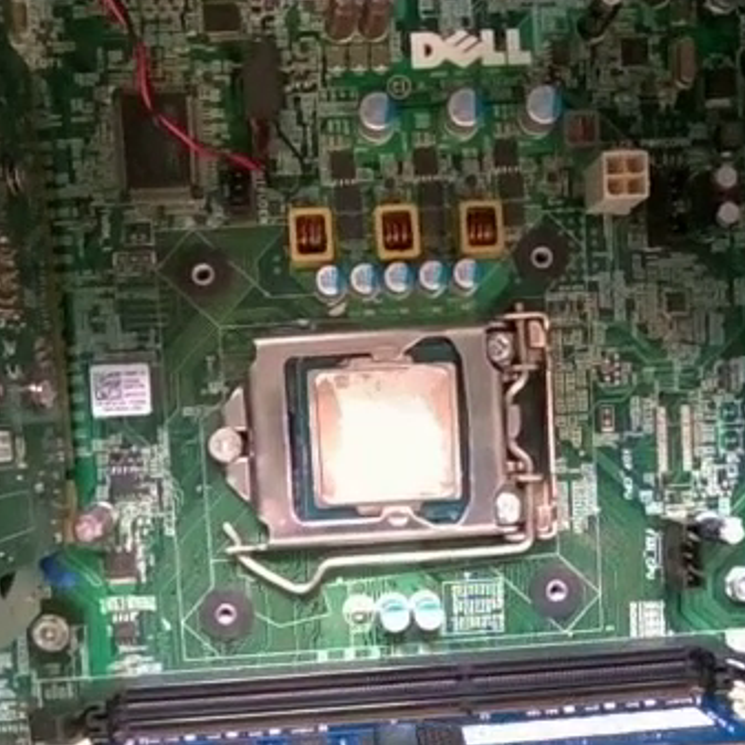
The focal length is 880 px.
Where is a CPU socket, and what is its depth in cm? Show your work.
Pixel: (392, 436)
Opposite edges: (226, 470), (552, 437)
Size in pixels = sqrt((552 - 226)^2 + (470 - 437)^2) = 328 px
True size ≈ 7.3 cm
Depth = focal length * true size / size in pixels = 880 * 7.3 / 328 = 19.6 cm
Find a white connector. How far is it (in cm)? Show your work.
Pixel: (617, 180)
Opposite edges: (617, 149), (617, 213)
Size in pixels = 213 - 149 = 64 px
True size ≈ 1.3 cm
Depth = focal length * true size / size in pixels = 880 * 1.3 / 64 = 17.9 cm
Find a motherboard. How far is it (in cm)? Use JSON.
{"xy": [164, 315], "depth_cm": 19.2}
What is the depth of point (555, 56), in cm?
19.2
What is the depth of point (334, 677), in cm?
19.4
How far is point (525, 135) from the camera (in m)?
0.19
